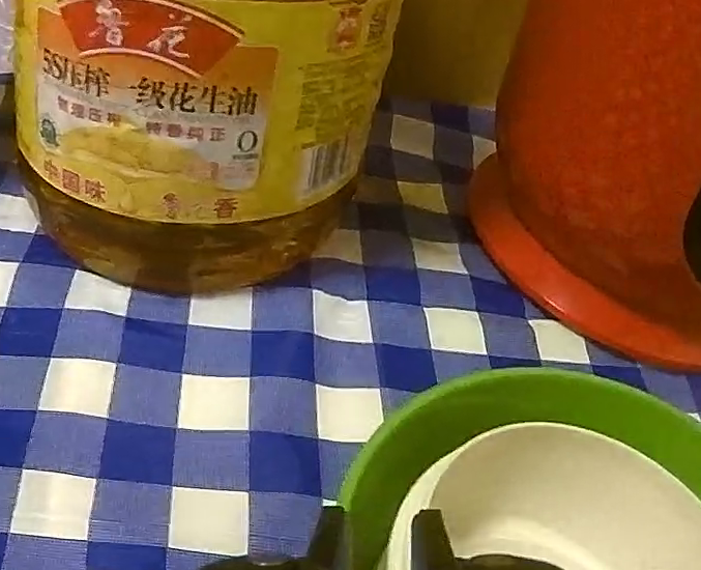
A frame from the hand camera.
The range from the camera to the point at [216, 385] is 12.3 inches.
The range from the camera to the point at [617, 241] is 13.8 inches.
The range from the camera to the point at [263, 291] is 14.2 inches.
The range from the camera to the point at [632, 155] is 12.7 inches.
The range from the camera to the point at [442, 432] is 8.5 inches.
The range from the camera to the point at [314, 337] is 13.6 inches.
